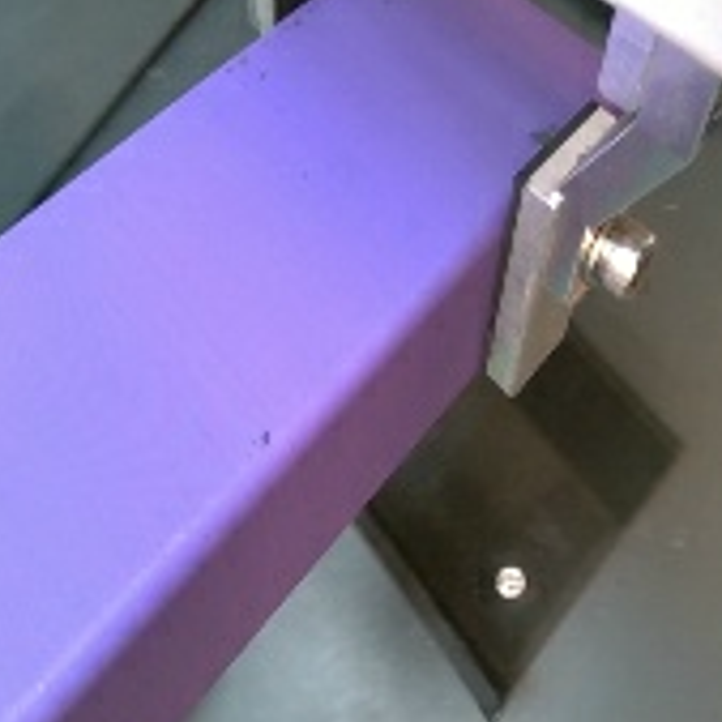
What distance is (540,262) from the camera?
0.398 feet

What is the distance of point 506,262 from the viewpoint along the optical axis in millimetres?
130

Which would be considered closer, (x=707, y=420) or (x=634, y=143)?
(x=634, y=143)

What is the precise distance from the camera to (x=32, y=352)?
0.362 feet

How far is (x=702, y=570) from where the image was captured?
27.9 centimetres

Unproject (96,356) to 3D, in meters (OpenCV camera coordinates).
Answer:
(-0.044, -0.001, 0.110)

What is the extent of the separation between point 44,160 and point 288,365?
0.343 metres

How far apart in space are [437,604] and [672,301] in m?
0.150

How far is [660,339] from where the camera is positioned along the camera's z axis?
30.3cm

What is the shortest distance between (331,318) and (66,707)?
58mm

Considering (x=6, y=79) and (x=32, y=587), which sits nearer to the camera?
(x=32, y=587)

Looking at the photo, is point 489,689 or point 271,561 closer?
point 271,561

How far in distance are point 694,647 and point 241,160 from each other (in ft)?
0.805

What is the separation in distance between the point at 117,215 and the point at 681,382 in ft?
0.842

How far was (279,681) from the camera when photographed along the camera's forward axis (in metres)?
0.310

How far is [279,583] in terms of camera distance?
0.394 feet

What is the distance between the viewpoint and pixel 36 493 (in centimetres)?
9.9

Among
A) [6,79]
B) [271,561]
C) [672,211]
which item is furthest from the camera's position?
[6,79]

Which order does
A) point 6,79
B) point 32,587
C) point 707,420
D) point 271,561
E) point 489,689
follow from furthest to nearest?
point 6,79 → point 707,420 → point 489,689 → point 271,561 → point 32,587

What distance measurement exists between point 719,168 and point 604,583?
0.156 m

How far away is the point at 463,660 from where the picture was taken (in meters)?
0.233

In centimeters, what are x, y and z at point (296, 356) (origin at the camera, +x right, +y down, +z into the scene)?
(-1.0, -0.1, 11.0)

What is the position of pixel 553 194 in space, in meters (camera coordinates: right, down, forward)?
(0.033, -0.021, 0.114)
